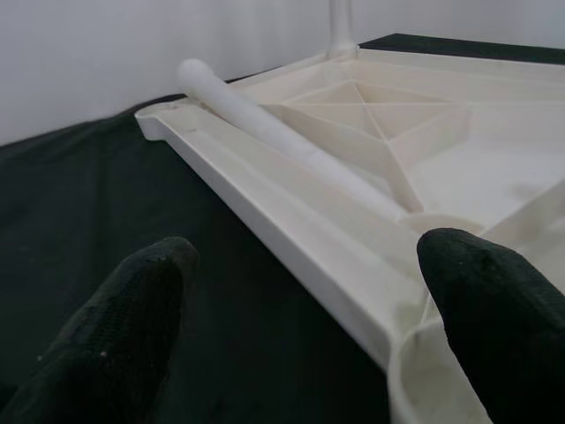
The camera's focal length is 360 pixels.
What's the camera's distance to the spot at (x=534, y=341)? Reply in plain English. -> Close to 6.1 cm.
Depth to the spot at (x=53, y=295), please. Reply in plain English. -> Somewhere near 25.2 cm.
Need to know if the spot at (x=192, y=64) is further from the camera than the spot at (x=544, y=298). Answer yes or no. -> yes
